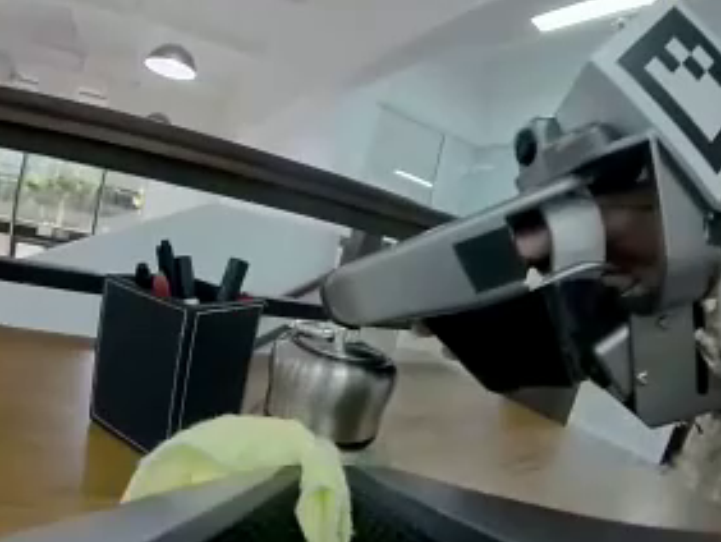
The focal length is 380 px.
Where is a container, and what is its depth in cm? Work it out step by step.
Position in the image: (328, 382)
Opposite edges: (272, 355), (384, 407)
Size in the image = √((384 - 272)² + (407 - 355)²) = 123 px
Physical size ≈ 4.9 cm
Depth = focal length × physical size / size in the image = 380 × 4.9 / 123 = 15.1 cm
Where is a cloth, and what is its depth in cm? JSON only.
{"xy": [325, 522], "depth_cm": 9.2}
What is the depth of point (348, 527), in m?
0.092
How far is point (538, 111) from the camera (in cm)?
338.0
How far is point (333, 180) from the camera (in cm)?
63.6
